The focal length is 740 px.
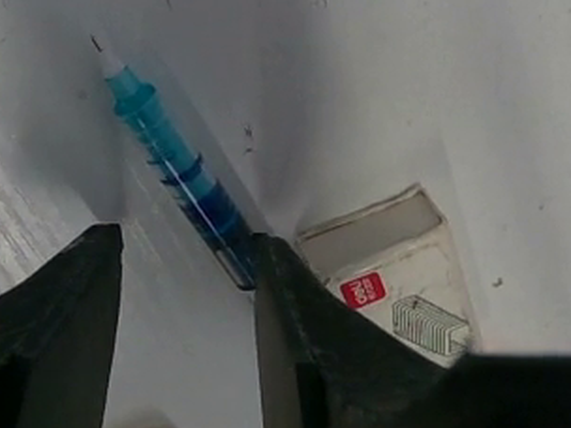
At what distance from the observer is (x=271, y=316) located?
109mm

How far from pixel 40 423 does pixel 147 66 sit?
0.252 ft

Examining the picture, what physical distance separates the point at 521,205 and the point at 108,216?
0.094 m

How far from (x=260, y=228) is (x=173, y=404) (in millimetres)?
55

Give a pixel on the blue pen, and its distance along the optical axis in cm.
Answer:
(175, 166), 14.2 cm

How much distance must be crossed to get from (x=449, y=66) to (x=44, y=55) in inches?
3.15

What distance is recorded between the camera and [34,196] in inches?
5.73

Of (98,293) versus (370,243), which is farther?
(370,243)

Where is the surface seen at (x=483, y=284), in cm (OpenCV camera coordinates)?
(4.8, 1.7, 18.7)

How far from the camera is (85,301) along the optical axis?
0.104 m

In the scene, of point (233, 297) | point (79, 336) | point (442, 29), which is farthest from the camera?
point (233, 297)

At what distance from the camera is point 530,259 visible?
186 mm

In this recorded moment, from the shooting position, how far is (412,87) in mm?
152

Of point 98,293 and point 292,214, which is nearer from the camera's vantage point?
point 98,293

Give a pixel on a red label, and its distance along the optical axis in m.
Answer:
(363,290), 0.157 m

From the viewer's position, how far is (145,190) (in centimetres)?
15.1

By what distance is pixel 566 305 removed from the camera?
0.648ft

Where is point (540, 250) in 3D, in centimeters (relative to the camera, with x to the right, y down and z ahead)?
(6.1, 0.8, 18.5)

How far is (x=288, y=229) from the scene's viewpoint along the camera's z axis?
16.5cm
